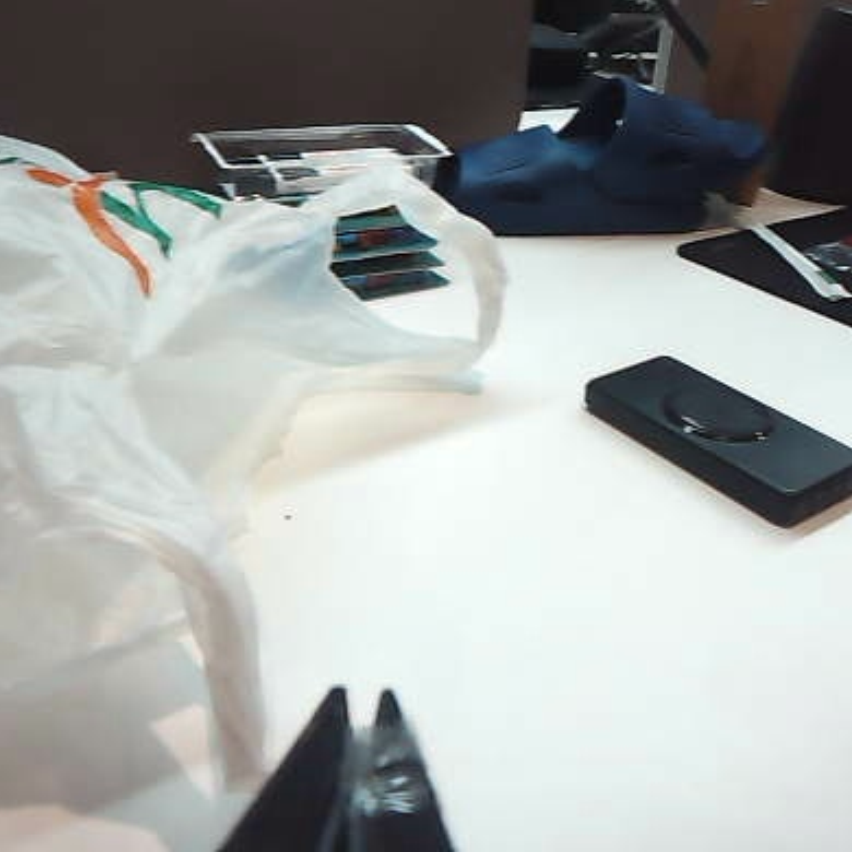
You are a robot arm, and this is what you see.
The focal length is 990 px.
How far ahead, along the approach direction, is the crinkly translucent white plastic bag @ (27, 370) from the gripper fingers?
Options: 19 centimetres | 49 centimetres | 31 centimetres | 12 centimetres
19 centimetres
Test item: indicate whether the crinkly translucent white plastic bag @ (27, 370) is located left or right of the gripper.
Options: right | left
left
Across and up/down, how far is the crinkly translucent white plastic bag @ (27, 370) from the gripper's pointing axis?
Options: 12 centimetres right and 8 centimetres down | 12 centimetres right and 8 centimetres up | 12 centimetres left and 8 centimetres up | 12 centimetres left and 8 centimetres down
12 centimetres left and 8 centimetres down
